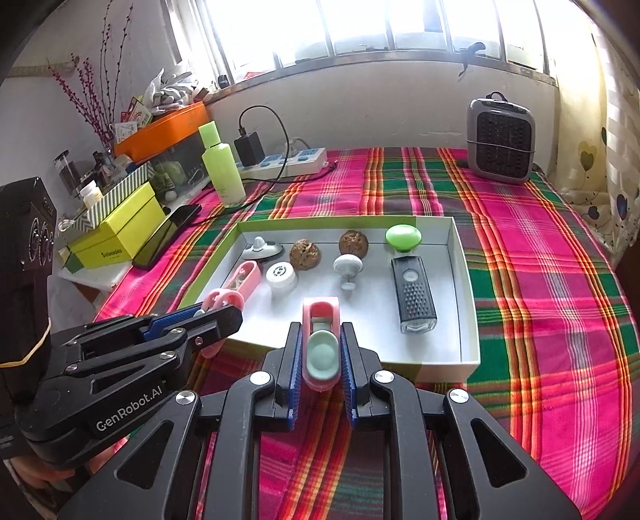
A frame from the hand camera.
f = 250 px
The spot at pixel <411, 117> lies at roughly 0.465 m from the camera.
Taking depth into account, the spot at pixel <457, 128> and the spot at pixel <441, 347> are 0.536 m apart.
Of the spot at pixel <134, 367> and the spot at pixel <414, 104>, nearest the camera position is the spot at pixel <134, 367>.
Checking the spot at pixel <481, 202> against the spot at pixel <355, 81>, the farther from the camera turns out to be the spot at pixel <355, 81>.
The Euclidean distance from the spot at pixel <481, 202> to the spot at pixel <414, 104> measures 0.332 m.
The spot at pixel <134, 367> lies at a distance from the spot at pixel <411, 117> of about 0.626 m.
